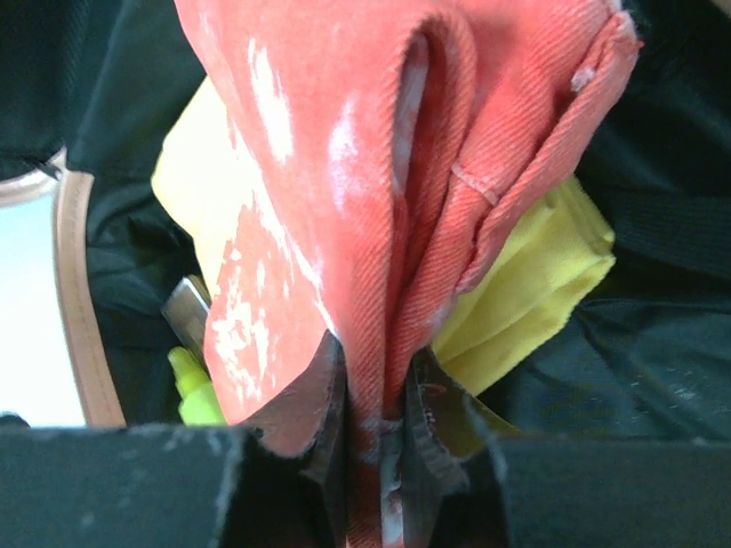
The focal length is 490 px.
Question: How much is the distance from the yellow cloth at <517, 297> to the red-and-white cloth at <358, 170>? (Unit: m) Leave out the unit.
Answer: 0.12

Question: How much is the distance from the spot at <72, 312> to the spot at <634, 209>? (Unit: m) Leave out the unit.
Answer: 0.39

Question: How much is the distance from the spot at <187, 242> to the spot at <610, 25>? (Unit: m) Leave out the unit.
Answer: 0.38

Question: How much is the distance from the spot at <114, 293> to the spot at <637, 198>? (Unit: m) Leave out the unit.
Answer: 0.38

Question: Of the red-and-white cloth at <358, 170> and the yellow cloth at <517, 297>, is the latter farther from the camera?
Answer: yep

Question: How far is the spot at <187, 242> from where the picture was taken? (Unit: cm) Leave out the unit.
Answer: 41

